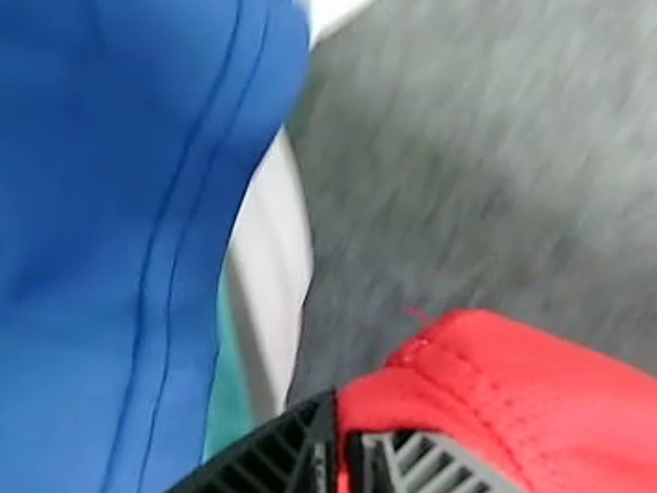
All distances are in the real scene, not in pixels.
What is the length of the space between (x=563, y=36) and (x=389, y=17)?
4.3cm

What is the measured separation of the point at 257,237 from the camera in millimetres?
196

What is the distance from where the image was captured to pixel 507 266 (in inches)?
8.16

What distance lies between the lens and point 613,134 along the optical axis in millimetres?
210

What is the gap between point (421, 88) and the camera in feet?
0.670

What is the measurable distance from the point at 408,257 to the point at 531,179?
36 mm

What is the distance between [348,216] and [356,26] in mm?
45

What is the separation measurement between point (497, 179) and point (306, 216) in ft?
0.157

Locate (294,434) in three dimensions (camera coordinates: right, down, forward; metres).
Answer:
(-0.005, 0.028, 0.125)

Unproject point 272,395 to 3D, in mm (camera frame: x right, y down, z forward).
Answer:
(-13, 35, 198)

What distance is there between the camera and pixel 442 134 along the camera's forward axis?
0.672 ft

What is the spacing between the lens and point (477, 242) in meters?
0.206

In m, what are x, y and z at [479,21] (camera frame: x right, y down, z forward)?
(0.036, -0.054, 0.206)

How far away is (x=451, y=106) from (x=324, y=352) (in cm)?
6.7

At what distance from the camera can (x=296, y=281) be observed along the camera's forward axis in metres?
0.200

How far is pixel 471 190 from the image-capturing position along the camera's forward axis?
206mm

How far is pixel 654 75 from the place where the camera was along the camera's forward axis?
21.1cm

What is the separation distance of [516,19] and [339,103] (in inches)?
1.90
